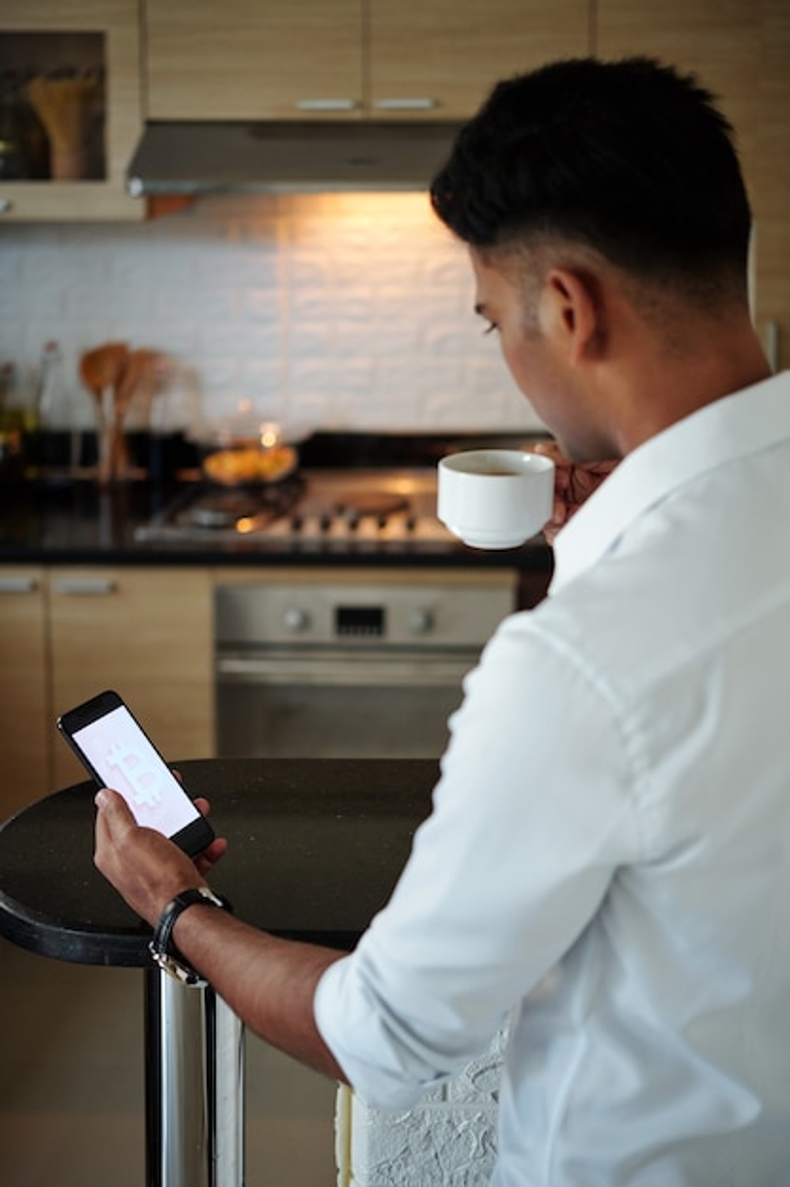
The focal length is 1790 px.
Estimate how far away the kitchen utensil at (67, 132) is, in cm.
380.7
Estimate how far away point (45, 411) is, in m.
4.293
